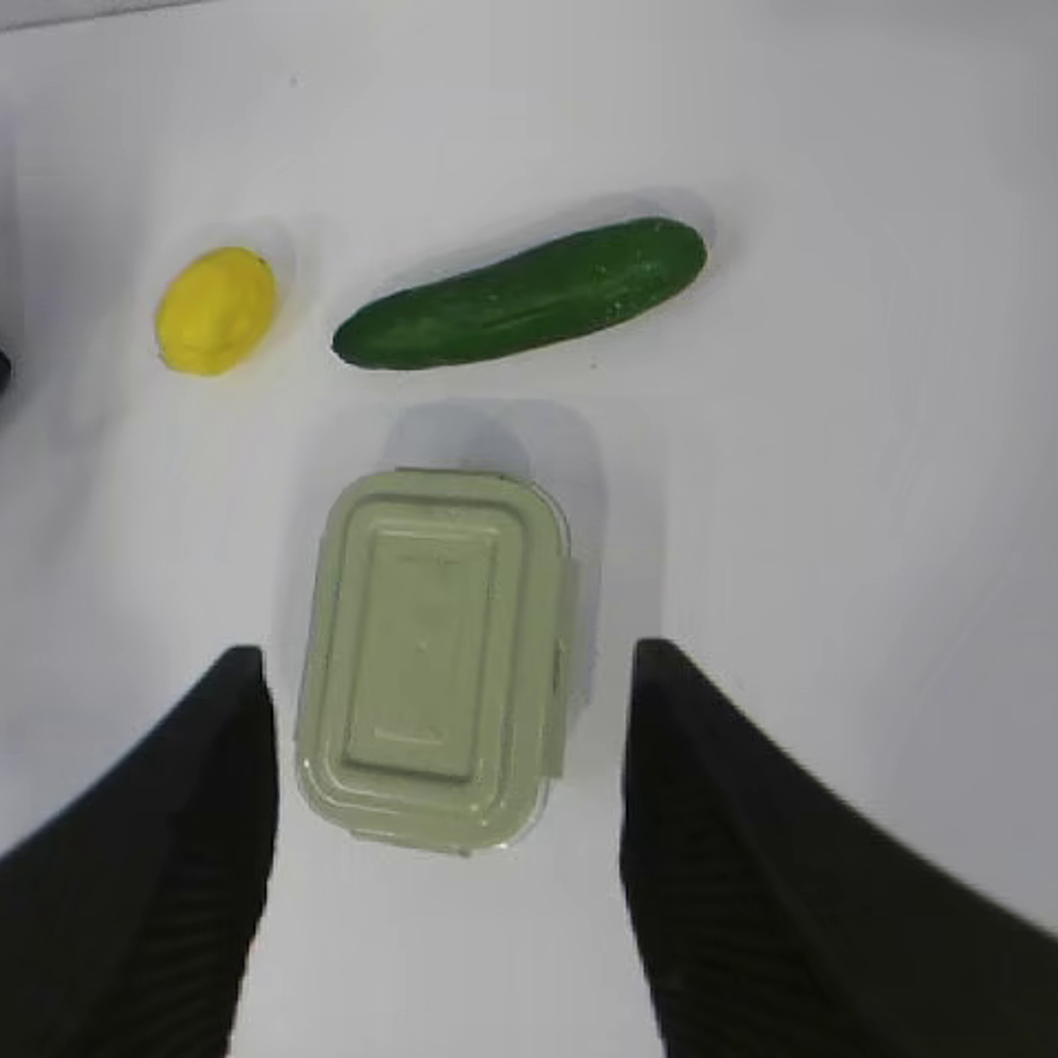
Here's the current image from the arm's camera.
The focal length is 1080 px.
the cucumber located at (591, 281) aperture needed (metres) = 0.042
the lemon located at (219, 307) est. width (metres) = 0.069
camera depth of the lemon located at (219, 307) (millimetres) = 528
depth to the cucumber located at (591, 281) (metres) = 0.479
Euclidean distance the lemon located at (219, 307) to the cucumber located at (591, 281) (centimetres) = 18.2
